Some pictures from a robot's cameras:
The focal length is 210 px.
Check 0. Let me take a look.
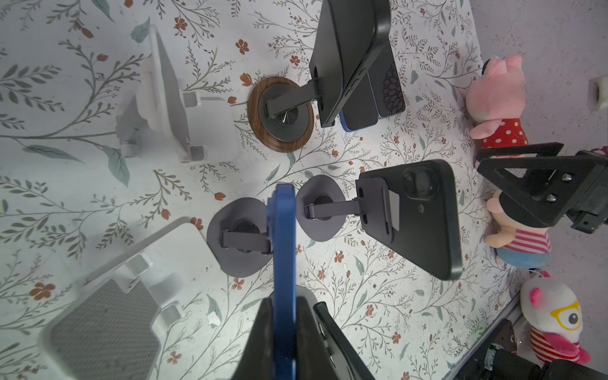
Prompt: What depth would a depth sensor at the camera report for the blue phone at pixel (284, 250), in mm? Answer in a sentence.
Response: That's 76 millimetres.

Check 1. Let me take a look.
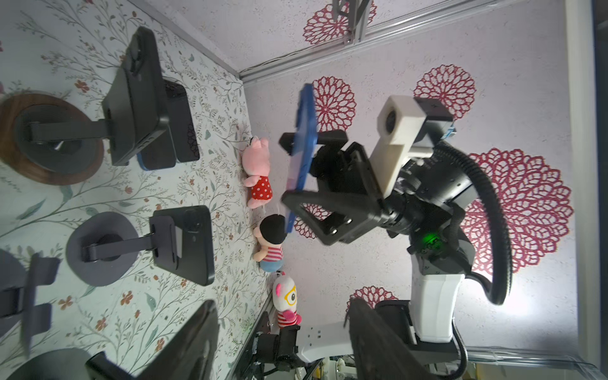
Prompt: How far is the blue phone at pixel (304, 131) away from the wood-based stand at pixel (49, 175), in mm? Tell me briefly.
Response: Approximately 276 millimetres.

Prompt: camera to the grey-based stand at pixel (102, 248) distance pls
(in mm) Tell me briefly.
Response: About 253 millimetres from the camera.

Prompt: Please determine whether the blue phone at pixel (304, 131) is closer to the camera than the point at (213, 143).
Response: Yes

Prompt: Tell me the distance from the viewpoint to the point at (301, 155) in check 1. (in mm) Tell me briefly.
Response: Roughly 168 millimetres from the viewpoint.

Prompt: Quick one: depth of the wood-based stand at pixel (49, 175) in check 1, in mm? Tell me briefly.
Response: Somewhere near 227 millimetres.

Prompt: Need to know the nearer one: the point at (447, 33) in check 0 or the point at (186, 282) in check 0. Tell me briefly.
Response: The point at (186, 282) in check 0, it seems.

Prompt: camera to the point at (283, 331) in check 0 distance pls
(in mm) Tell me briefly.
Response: 73 millimetres.

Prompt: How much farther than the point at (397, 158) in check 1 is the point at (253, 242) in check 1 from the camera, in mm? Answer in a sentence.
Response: The point at (253, 242) in check 1 is 482 millimetres farther back.

